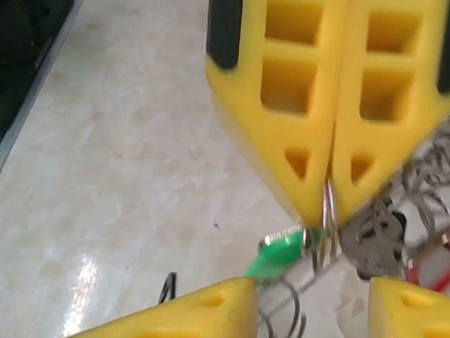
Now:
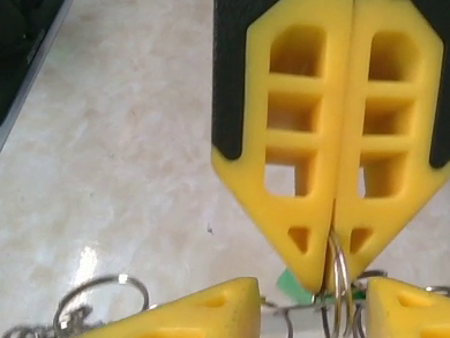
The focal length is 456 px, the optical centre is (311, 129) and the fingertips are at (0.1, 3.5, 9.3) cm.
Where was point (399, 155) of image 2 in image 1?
[405, 80]
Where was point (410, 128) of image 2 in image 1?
[416, 48]
